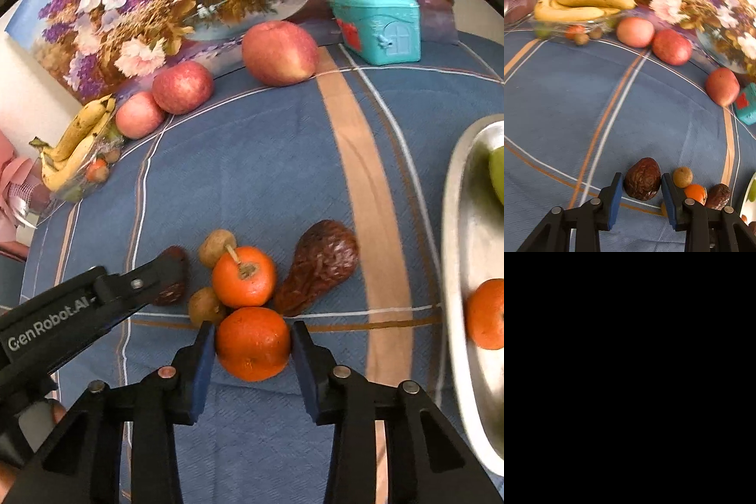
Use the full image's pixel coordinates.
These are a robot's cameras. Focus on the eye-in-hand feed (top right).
Input: Not the pixel distance, the real one: how far is the blue checked tablecloth at (551, 110) from the dark wrinkled fruit at (642, 178) (meters)? Digits only.
Output: 0.126
Input: Camera distance of the blue checked tablecloth at (551, 110) (meters)? Digits only.
Output: 0.138
Input: In this picture, how far from the camera is the dark wrinkled fruit at (642, 178) (meters)? Digits only.
Output: 0.107
Input: So how far is the spot at (573, 115) from the spot at (574, 86) (meters)? Digits only.
Output: 0.042
Input: The spot at (574, 86) or the spot at (634, 220), farther from camera?
Output: spot at (574, 86)
